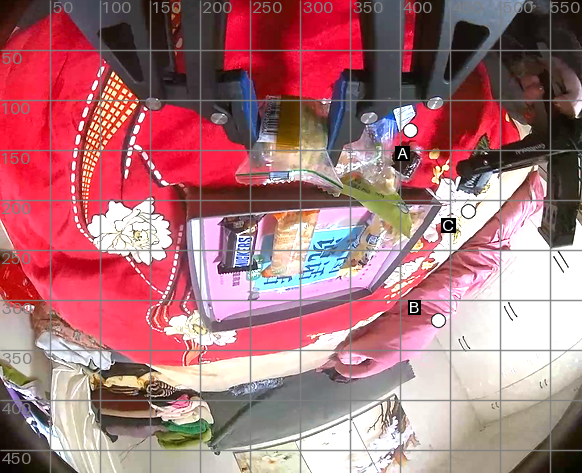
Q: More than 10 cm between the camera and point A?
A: yes
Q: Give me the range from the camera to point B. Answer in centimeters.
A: 65.3 cm
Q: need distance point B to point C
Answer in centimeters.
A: 50.1 cm
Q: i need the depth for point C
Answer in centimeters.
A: 39.7 cm
